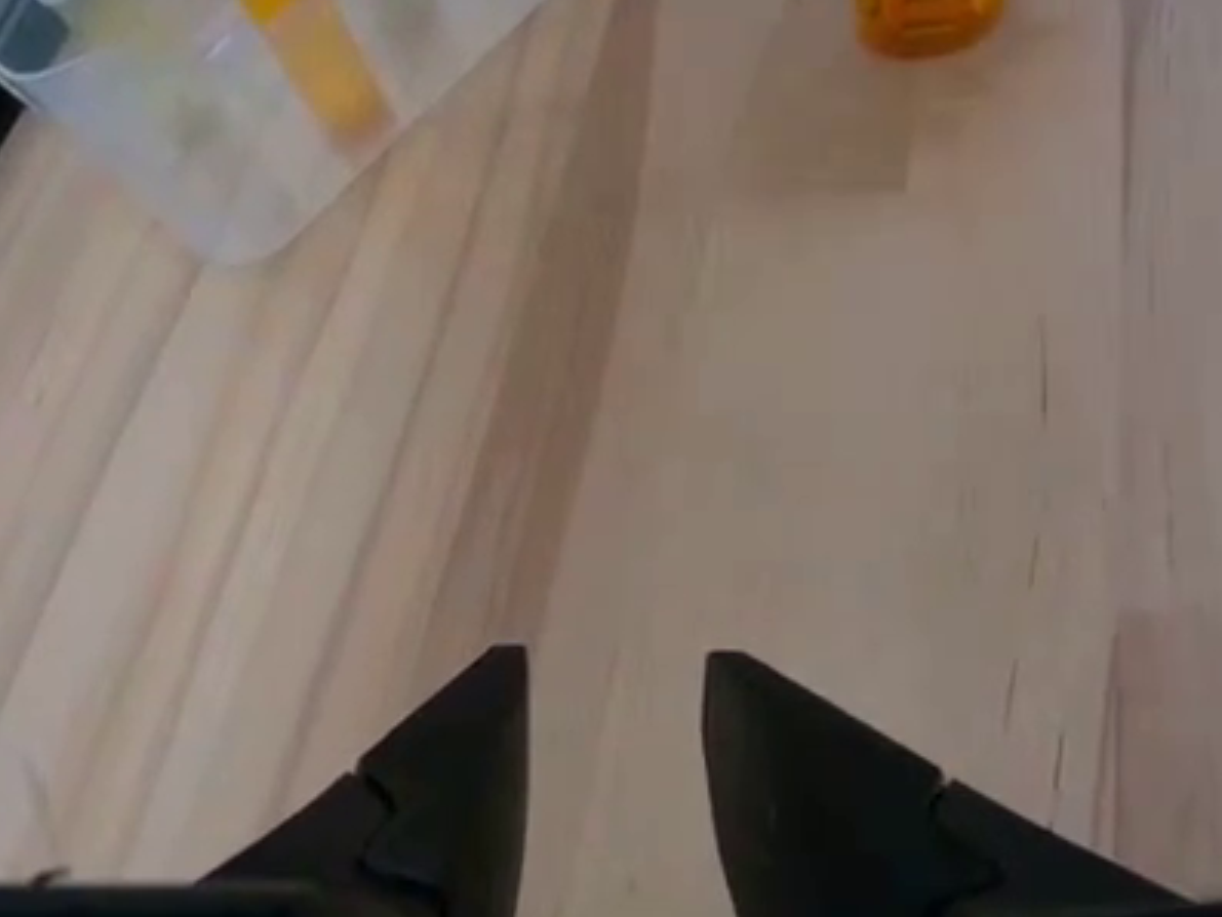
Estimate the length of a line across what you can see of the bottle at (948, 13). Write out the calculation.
Physical size ≈ 3.4 cm
Edges: (860, 13), (998, 13)
Apparent size = 998 - 860 = 138 px
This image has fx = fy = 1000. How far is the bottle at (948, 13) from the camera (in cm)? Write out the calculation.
Depth = focal length × physical size / apparent size = 1000 × 3.4 / 138 = 24.6 cm
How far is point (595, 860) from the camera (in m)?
0.192
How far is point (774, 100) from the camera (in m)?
0.268
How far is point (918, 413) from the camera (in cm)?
21.3
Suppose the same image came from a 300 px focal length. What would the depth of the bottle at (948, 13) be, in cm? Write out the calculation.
Depth = focal length × physical size / apparent size = 300 × 3.4 / 138 = 7.4 cm
